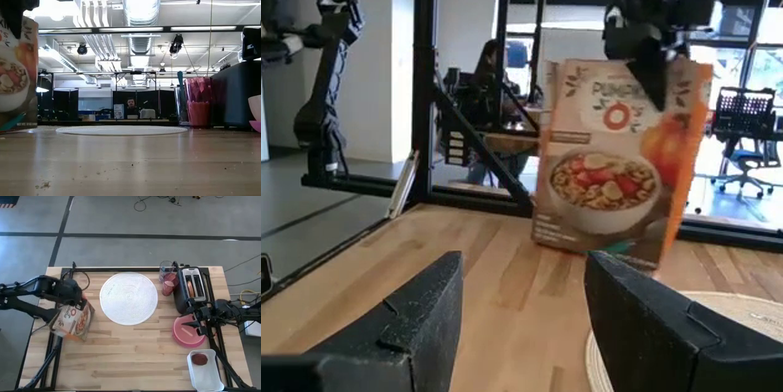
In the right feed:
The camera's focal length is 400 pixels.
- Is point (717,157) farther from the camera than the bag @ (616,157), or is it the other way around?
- Point (717,157).
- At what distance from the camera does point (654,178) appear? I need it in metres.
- 0.559 m.
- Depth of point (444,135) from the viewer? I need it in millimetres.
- 811 mm.
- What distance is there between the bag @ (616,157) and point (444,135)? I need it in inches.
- 14.9 in.
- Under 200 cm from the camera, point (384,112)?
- No.
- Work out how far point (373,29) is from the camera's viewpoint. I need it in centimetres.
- 371.2 cm.
